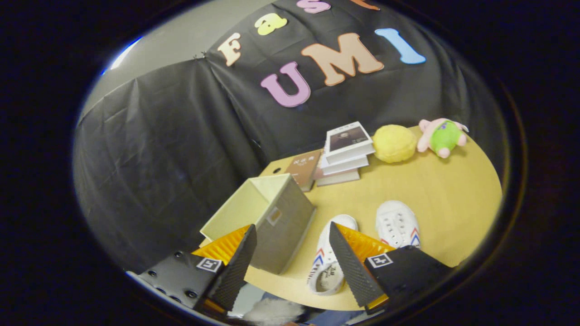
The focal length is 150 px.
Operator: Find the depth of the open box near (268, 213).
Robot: 0.288 m
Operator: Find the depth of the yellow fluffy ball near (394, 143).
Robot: 0.402 m
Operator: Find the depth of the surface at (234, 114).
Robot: 1.096 m
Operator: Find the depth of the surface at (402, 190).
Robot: 0.337 m
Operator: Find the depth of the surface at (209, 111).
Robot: 0.951 m
